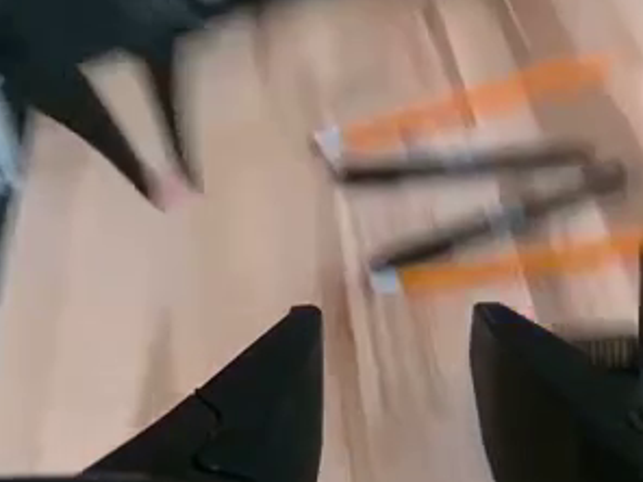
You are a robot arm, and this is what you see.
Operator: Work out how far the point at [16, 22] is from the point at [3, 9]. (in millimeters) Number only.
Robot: 7
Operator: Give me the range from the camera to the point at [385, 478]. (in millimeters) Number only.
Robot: 310
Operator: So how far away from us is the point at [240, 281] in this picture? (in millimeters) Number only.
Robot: 394
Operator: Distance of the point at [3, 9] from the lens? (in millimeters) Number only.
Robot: 252
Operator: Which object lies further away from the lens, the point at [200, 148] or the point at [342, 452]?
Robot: point at [200, 148]
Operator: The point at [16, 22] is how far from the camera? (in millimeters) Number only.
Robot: 252
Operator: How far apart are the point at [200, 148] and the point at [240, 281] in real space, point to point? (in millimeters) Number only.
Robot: 115
